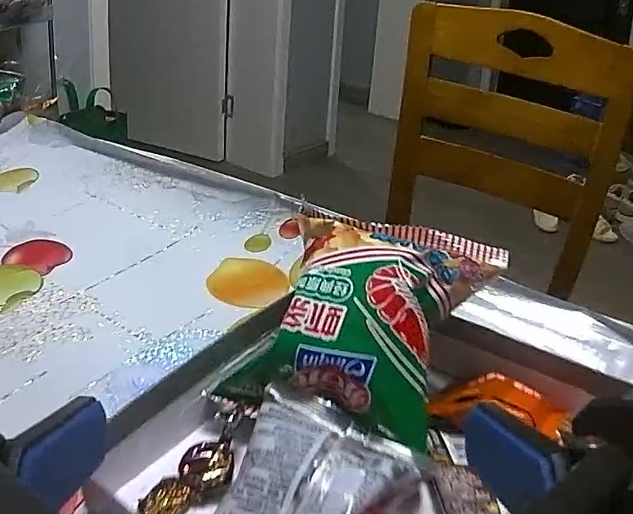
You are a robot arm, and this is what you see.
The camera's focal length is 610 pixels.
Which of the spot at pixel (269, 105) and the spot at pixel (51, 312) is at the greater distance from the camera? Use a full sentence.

Ranking the spot at pixel (269, 105) and the spot at pixel (51, 312) by depth, the farther comes out as the spot at pixel (269, 105).

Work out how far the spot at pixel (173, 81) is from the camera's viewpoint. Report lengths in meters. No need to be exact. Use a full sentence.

The estimated depth of the spot at pixel (173, 81) from the camera is 2.6 m.

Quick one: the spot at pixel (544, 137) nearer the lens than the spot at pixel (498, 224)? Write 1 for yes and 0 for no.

1

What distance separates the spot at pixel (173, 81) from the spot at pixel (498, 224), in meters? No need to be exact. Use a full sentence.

A straight line from the spot at pixel (173, 81) to the spot at pixel (498, 224) would be 1.5 m long.

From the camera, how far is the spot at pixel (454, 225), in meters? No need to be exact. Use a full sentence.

In this image, the depth of the spot at pixel (454, 225) is roughly 2.3 m.

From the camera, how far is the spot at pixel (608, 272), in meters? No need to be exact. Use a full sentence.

From where the picture was taken, the spot at pixel (608, 272) is about 2.1 m away.

